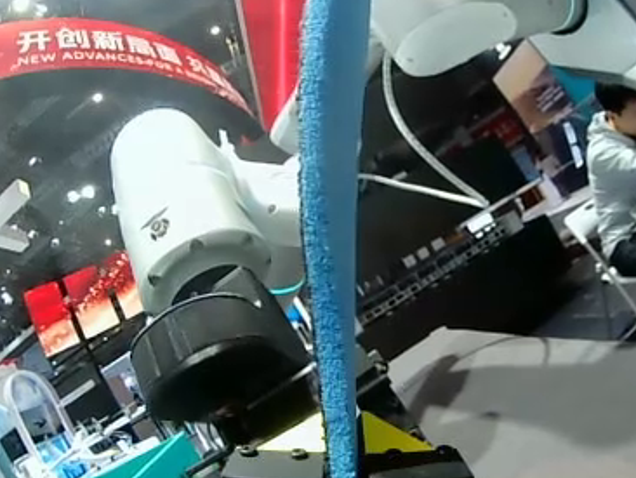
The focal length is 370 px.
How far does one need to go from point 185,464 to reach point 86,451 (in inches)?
186.85

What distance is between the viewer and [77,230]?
18.469 feet

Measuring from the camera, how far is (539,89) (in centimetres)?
360.7

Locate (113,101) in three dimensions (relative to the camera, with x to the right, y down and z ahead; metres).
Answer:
(-2.836, -1.937, 4.263)

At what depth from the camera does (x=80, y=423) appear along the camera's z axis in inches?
174.44

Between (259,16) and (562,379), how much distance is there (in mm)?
4713

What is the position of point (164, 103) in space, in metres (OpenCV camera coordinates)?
(-2.290, -2.023, 4.848)

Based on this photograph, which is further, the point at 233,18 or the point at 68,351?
the point at 68,351

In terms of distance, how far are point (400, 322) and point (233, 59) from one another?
4604 millimetres

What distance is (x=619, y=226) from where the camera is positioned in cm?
106.7

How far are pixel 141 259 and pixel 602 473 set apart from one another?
35.1cm

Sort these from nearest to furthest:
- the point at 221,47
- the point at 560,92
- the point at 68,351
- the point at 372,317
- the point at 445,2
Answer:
the point at 445,2 → the point at 372,317 → the point at 560,92 → the point at 221,47 → the point at 68,351

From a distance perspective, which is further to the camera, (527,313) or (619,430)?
(527,313)

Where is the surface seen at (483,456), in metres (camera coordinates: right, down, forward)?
(0.160, 0.213, 0.290)

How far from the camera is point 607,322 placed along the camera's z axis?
1498 millimetres

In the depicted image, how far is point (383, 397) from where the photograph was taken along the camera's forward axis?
16.9 centimetres

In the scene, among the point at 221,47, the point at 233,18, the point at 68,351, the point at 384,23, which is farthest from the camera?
the point at 68,351

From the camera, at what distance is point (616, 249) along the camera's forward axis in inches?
43.20

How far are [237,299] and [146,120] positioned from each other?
222mm

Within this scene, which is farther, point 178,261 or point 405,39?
point 405,39

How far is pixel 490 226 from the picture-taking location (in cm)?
244.9

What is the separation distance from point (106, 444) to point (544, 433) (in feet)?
18.454

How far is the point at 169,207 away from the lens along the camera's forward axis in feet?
0.727
